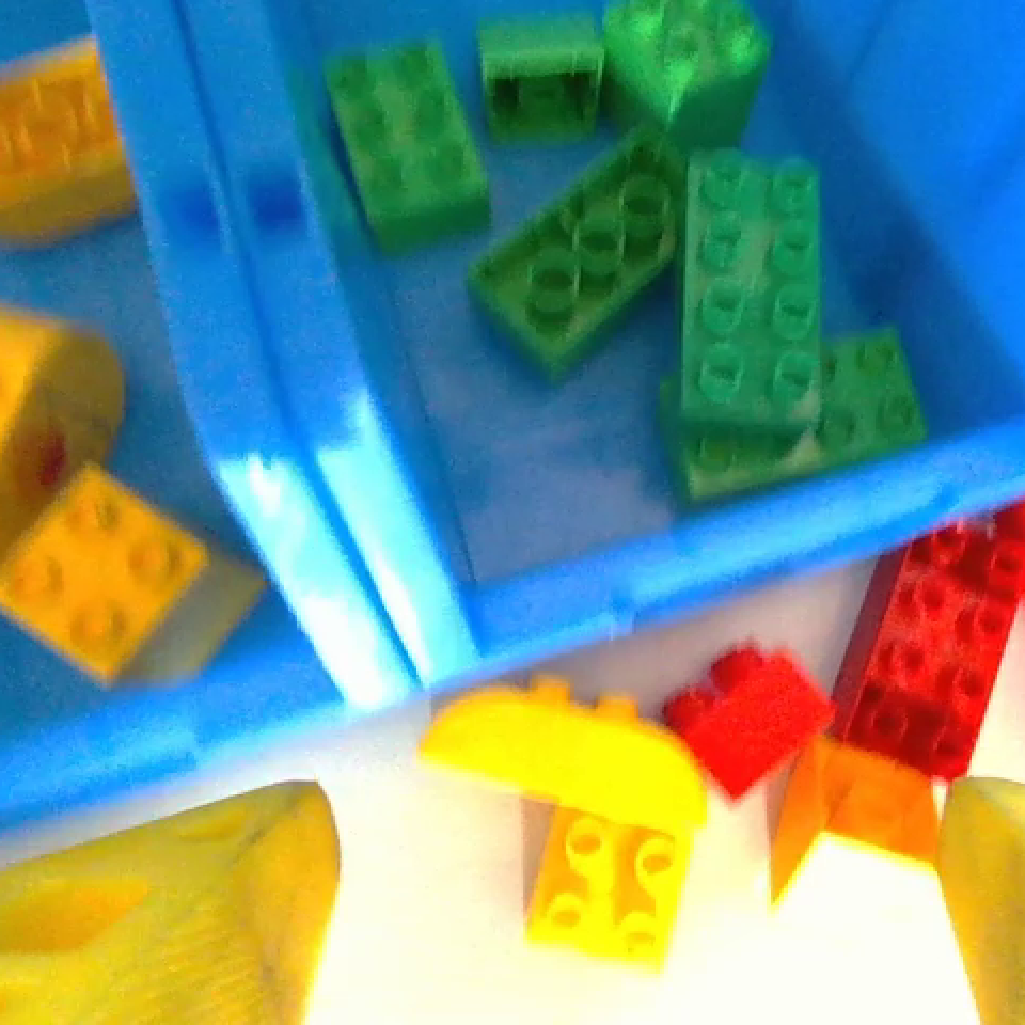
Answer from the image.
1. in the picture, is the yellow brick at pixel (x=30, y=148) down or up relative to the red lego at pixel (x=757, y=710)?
up
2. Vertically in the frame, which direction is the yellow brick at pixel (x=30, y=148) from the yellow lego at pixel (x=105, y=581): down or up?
up
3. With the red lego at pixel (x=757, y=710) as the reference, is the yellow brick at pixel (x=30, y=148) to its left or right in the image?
left
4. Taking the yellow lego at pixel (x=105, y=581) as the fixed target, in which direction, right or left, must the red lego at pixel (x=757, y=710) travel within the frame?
left
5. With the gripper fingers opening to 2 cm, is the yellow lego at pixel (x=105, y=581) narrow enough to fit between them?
nope
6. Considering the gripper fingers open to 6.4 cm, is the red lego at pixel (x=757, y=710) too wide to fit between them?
nope
